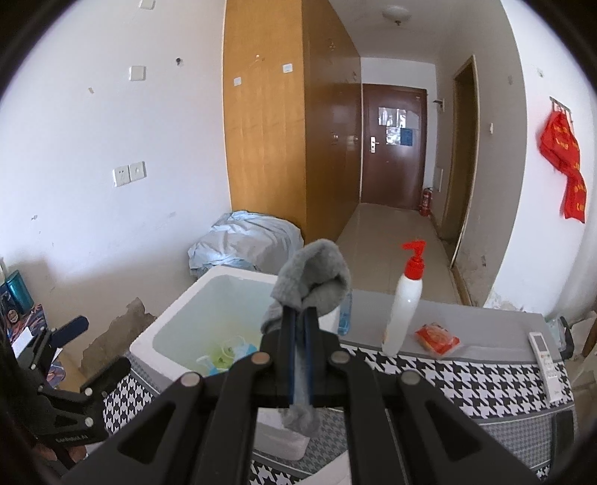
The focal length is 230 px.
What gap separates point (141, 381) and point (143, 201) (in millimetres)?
957

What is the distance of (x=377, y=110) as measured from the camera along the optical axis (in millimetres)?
2894

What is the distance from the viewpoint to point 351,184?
9.091 feet

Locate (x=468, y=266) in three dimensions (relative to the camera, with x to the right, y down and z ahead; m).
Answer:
(1.355, 0.099, 1.466)

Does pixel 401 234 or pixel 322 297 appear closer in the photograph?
pixel 322 297

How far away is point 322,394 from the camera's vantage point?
6.3cm

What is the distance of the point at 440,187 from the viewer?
2551mm

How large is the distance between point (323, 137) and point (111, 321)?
1745mm

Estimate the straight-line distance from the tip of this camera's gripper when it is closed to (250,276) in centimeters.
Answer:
16.7

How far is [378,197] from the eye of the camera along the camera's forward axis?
11.593ft

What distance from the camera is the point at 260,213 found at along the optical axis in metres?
1.548

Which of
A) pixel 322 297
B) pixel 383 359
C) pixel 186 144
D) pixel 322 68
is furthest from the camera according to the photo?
pixel 322 68

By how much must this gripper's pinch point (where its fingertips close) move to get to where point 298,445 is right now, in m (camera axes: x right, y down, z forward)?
(-0.001, 0.131, 0.019)

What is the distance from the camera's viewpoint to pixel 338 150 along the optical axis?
6.394 feet

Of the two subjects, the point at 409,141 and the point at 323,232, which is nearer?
the point at 323,232

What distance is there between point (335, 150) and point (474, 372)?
6.283ft

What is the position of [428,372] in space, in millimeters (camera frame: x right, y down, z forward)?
(212, 195, 293)

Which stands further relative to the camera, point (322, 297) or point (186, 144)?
point (186, 144)

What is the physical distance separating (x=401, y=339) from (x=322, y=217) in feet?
4.975

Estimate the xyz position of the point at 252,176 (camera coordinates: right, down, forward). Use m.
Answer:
(-0.305, -0.511, 1.437)

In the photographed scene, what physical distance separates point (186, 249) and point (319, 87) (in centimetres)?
138.0

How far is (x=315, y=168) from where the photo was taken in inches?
56.55

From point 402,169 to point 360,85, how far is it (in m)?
1.491

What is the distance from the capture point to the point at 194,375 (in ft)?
0.214

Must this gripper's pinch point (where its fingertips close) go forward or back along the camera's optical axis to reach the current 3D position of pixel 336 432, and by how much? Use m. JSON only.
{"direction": "forward", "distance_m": 0.101}

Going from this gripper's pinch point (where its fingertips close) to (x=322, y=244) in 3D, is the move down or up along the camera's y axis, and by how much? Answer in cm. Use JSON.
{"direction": "up", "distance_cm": 4.1}

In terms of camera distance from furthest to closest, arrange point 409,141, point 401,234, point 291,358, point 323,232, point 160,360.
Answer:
point 409,141 > point 401,234 > point 323,232 > point 160,360 > point 291,358
